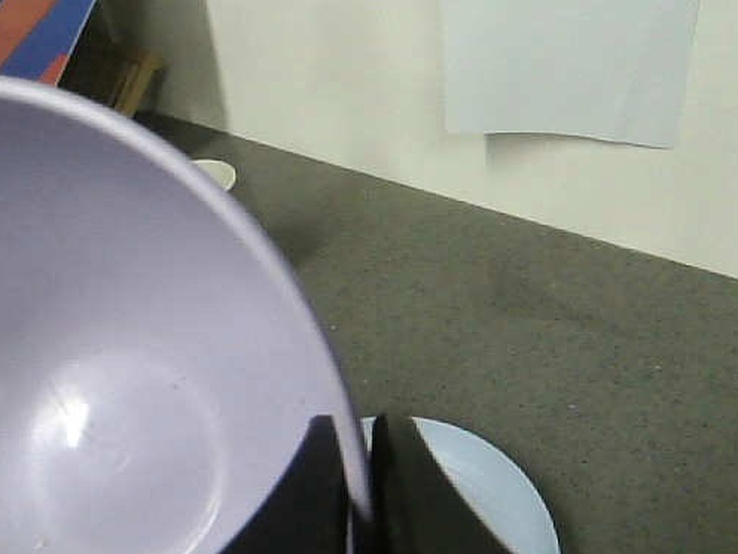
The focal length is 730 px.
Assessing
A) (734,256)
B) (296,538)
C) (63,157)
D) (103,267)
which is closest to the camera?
(296,538)

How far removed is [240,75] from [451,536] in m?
0.933

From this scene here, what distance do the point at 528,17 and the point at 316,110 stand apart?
0.348 metres

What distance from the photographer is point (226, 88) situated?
0.985 metres

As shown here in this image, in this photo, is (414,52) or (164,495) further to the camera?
(414,52)

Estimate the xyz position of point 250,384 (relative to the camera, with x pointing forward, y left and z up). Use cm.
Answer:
(14.8, 2.4, -2.2)

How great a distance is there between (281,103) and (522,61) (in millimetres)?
383

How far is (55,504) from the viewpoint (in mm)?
159

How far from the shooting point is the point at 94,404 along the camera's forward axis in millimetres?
160

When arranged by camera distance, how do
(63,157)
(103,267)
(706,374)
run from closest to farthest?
1. (63,157)
2. (103,267)
3. (706,374)

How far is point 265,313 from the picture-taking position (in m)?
0.138

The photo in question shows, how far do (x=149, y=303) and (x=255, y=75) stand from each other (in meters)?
0.826

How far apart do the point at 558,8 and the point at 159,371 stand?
1.746ft

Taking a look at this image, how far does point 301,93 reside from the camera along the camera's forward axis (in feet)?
2.935

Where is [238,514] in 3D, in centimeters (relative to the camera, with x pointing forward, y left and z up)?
(15.2, 2.7, -4.9)

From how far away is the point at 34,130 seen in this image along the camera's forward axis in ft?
0.391

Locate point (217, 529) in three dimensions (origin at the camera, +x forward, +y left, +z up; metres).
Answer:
(0.154, 0.031, -0.053)

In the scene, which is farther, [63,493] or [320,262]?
[320,262]

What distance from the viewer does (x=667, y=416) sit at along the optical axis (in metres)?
0.547

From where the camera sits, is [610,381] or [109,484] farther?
[610,381]

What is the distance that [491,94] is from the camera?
26.19 inches

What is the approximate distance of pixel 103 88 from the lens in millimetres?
1033

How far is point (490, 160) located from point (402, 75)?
12.9 centimetres
